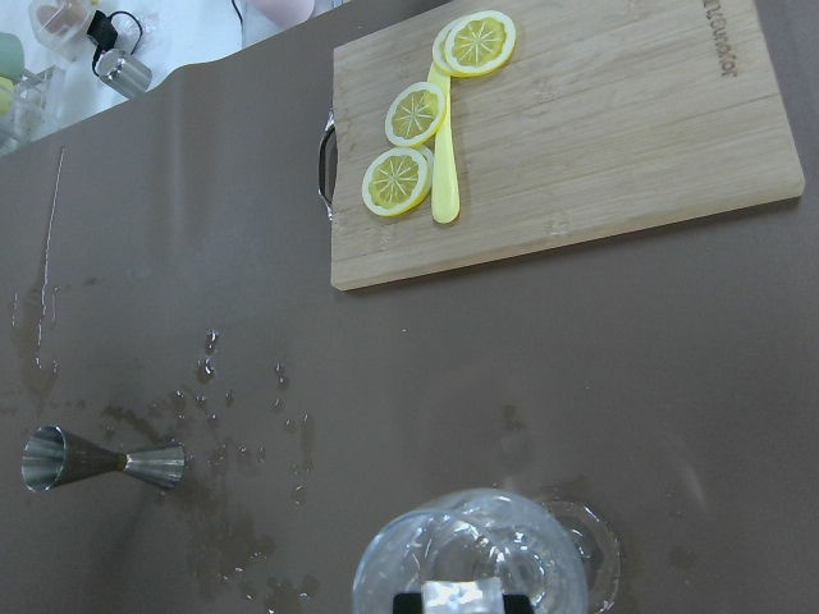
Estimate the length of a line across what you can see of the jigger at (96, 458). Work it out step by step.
Physical size ≈ 12.3 cm
Edges: (22, 458), (184, 458)
Apparent size = 184 - 22 = 162 px
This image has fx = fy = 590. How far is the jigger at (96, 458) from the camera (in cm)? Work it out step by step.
Distance = focal length * physical size / apparent size = 590 * 12.3 / 162 = 44.8 cm
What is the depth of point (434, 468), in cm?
41.4
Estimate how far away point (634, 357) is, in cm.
37.5
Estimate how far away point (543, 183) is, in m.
0.418
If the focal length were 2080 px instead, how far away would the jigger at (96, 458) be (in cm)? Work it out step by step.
Distance = focal length * physical size / apparent size = 2080 * 12.3 / 162 = 157.9 cm
